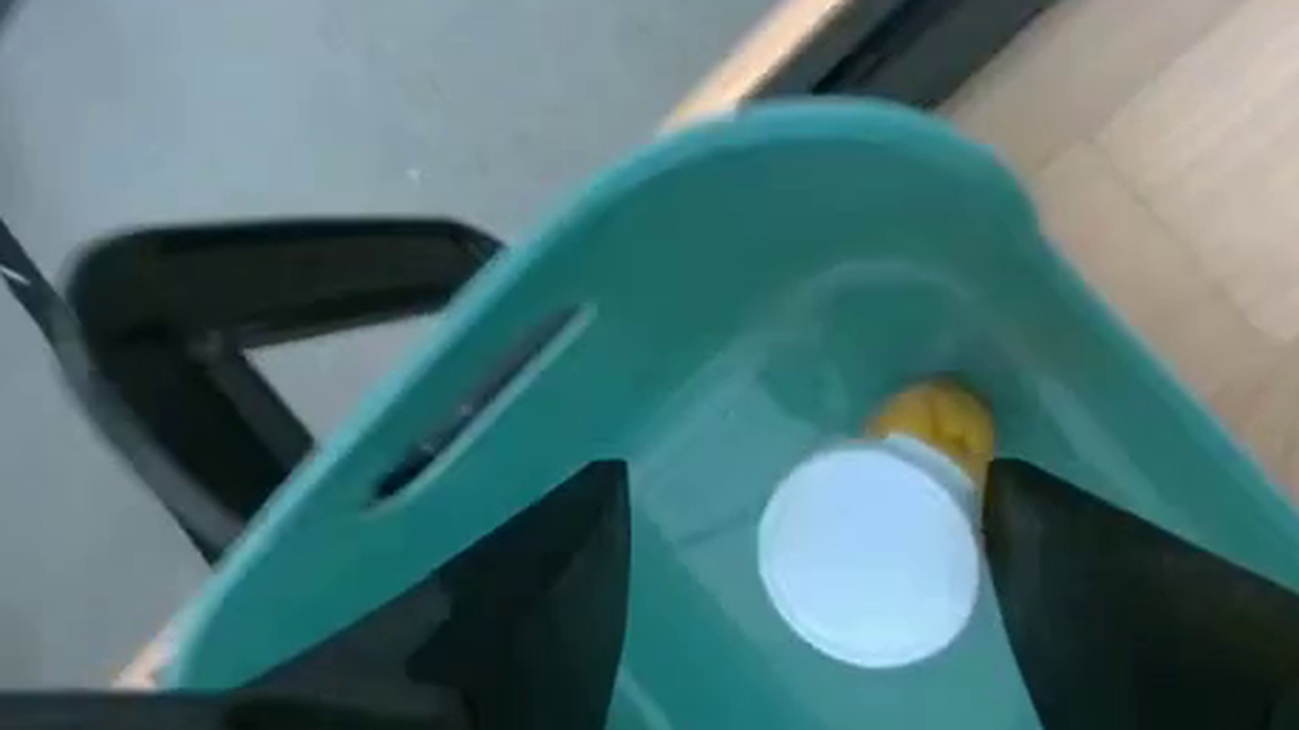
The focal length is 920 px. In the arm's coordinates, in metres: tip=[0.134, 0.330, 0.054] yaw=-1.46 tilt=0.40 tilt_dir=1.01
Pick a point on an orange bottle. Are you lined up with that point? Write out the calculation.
Orange bottle: pixel (878, 547)
Spot straight below the gripper: (813, 504)
Error right in the picture ~ 0.009 m
Error up in the picture ~ -0.002 m
Picture right, in the arm's axes = (cos(yaw), sin(yaw)) = (cos(-1.46), sin(-1.46)) = (0.111, -0.994)
Picture up, in the arm's axes = (-sin(yaw), cos(yaw)) = (0.994, 0.111)
Move = error right * picture right + error up * picture up = 0.009 * (0.111, -0.994) + (-0.002) * (0.994, 0.111) = (-0.001, -0.009) m
New position = tip + move = (0.134, 0.330) + (-0.001, -0.009) = (0.133, 0.321) m
Distance to move = sqrt((-0.001)**2 + (-0.009)**2) = 0.009 m
Lined up (within 0.02 m)? 0.009 < 0.02, so yes
